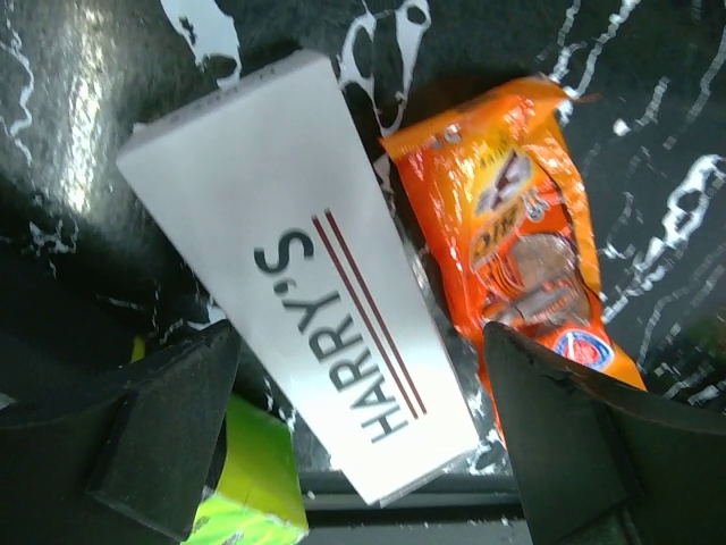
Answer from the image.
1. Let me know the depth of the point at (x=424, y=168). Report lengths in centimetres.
approximately 13.6 cm
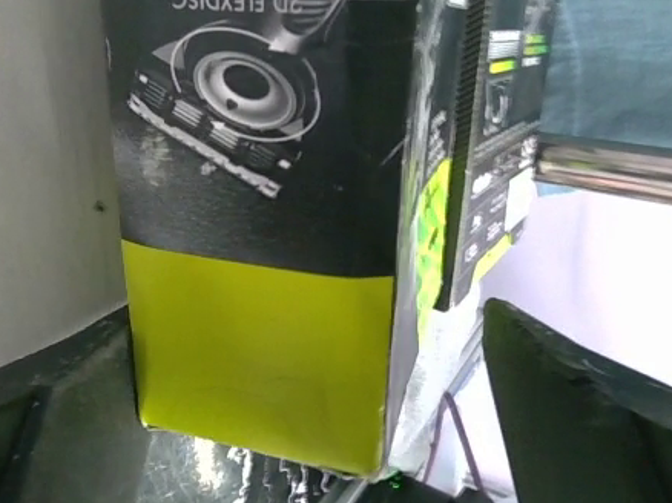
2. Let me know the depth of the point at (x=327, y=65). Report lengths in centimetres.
approximately 8.6 cm
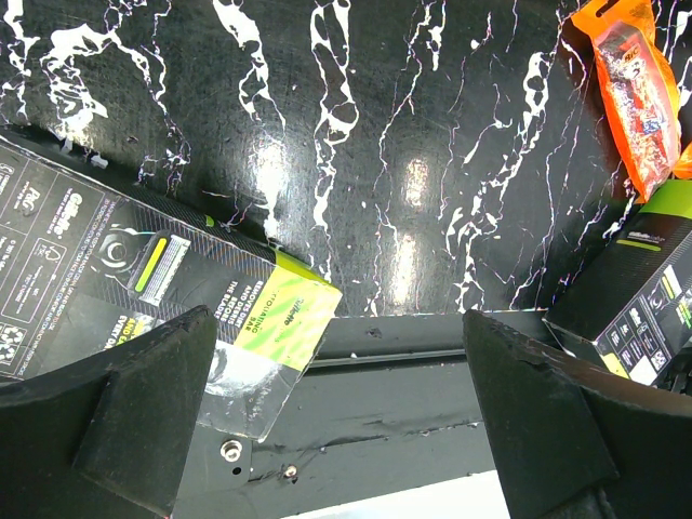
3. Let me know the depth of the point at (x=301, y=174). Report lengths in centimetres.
approximately 26.4 cm
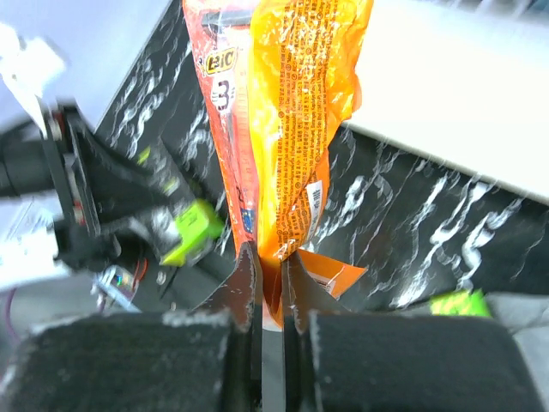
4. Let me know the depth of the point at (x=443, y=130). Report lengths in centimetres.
approximately 41.0 cm
